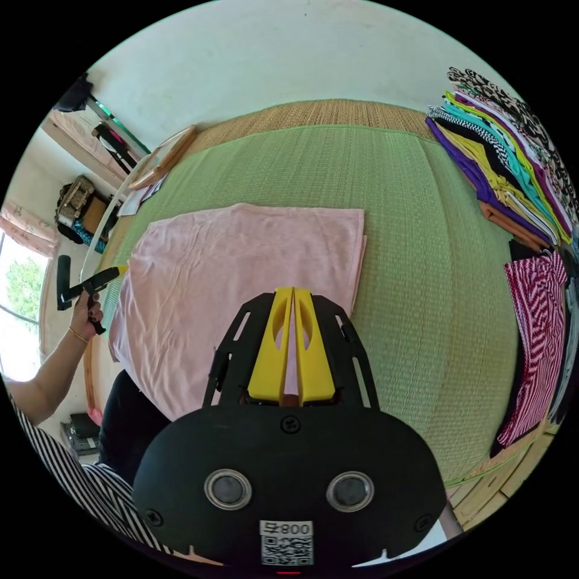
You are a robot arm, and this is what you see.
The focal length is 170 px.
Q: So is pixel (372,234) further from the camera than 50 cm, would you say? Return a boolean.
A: False
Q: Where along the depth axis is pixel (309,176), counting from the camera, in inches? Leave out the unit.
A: 13.3
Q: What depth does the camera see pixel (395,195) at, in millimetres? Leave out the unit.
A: 273
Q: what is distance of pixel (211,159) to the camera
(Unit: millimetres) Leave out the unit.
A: 480
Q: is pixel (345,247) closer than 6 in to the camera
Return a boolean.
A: False
